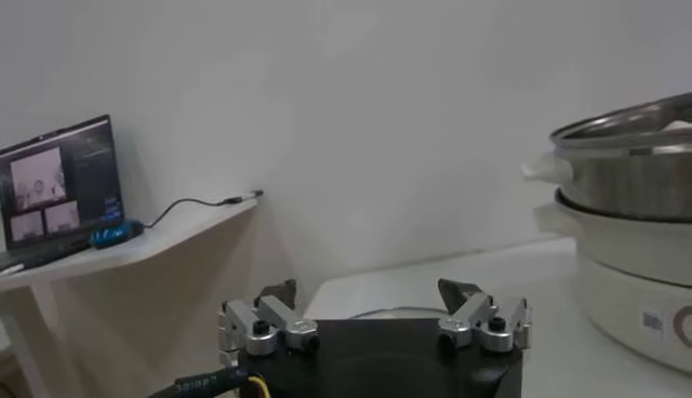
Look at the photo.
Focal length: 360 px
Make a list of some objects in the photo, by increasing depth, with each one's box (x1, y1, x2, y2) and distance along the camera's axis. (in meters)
metal steamer pot: [522, 93, 692, 223]; 0.284 m
white electric pot: [534, 203, 692, 287]; 0.287 m
white electric pot: [577, 256, 692, 372]; 0.308 m
blue black device: [90, 220, 145, 249]; 0.536 m
black laptop: [0, 116, 124, 275]; 0.811 m

